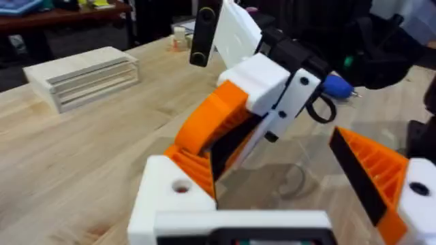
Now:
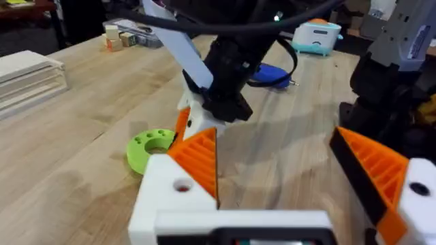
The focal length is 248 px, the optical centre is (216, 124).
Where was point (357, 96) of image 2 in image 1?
[431, 114]
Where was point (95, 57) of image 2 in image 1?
[162, 55]
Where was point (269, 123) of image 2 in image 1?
[324, 133]
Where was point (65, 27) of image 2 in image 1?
[136, 28]
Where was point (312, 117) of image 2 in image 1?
[374, 132]
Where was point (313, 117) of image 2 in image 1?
[375, 132]
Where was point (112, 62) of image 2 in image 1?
[177, 61]
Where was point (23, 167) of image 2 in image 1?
[99, 144]
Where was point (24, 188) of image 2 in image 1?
[99, 163]
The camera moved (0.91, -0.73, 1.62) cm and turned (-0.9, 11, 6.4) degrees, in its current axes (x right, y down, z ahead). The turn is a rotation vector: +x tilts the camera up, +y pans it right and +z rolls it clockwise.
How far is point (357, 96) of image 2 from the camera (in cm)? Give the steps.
Match in image 1: (431, 114)
Lens distortion: small
Corrected for the turn = (431, 114) rotated by (0.9, -11, -6.4) degrees = (357, 93)
Disparity in y = 93 - 96 = -3 px, too small to triangulate
Depth by eye ≈ 60.9 cm
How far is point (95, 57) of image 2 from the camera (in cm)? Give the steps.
Match in image 1: (162, 55)
Lens distortion: small
Corrected for the turn = (162, 55) rotated by (0.9, -11, -6.4) degrees = (101, 56)
Disparity in x = 101 - 95 = 6 px, too small to triangulate
Depth by eye ≈ 62.6 cm
